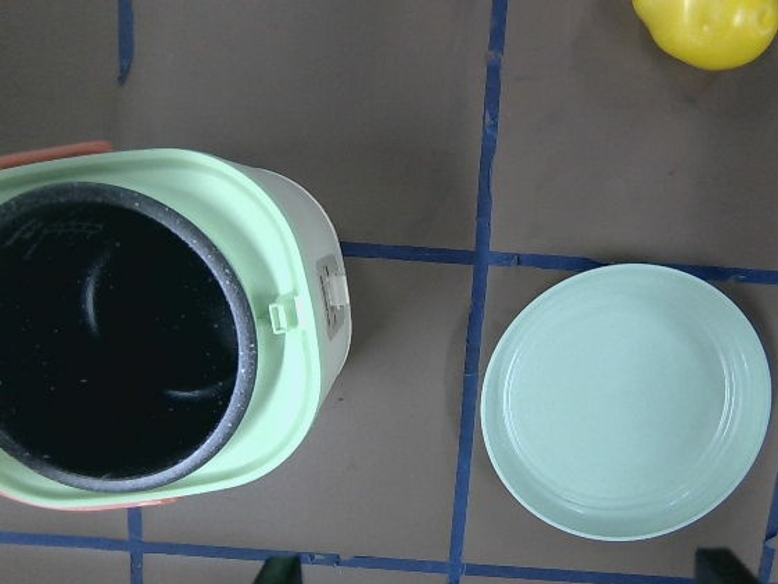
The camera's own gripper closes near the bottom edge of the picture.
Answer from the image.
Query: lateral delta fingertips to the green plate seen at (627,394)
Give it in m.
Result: Looks like 0.117 metres right.
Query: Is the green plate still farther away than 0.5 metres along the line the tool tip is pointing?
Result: No.
